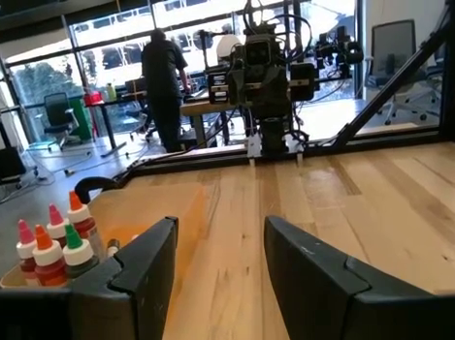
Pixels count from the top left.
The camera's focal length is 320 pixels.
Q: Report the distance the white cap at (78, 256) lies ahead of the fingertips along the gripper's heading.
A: The white cap at (78, 256) is 16.4 centimeters ahead.
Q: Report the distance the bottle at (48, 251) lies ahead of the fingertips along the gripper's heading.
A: The bottle at (48, 251) is 17.0 centimeters ahead.
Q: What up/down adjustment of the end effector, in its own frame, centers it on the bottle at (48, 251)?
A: The up/down offset of the bottle at (48, 251) from the tool axis, in the tool frame, is 12.0 centimeters down.
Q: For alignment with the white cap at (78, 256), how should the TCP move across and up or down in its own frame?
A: It's 12.3 centimeters to the left and 12.1 centimeters down in the gripper's frame.
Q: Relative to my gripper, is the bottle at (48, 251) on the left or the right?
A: Easy: left.
